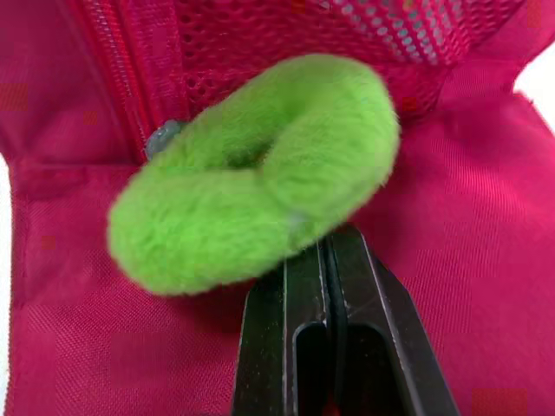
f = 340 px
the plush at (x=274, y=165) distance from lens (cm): 6.1
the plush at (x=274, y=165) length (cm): 6.5
